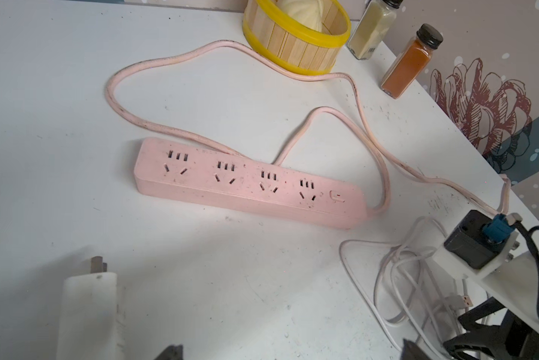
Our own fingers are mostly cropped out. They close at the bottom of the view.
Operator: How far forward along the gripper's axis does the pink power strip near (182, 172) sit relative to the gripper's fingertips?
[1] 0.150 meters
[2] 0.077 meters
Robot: 1
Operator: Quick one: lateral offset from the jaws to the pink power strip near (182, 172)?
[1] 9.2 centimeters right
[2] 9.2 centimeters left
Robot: 2
